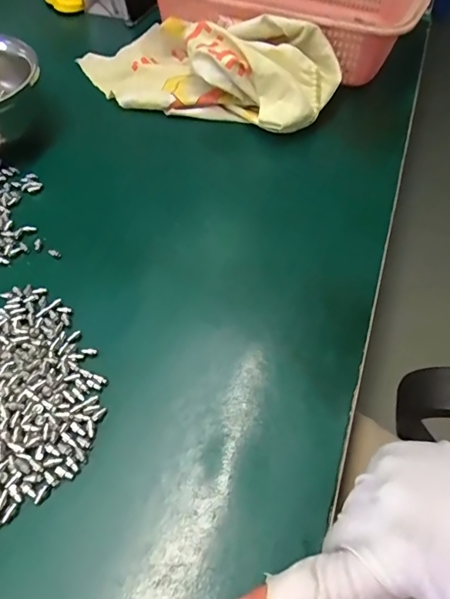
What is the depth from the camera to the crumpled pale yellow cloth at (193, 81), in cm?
42.9
